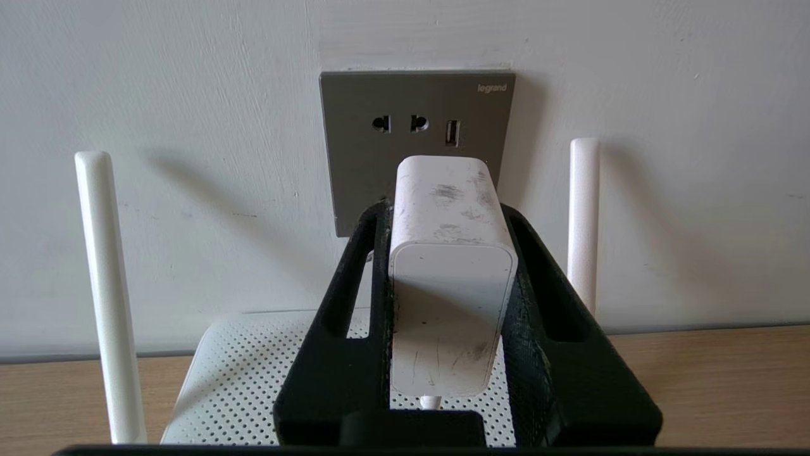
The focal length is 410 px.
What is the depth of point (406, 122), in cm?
19.7
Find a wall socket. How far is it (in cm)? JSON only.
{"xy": [354, 151], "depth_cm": 20.3}
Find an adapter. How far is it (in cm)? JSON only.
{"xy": [453, 278], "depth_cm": 9.6}
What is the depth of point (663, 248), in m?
0.277
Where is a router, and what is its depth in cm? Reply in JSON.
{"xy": [233, 361], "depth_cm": 23.8}
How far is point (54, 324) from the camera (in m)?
0.268
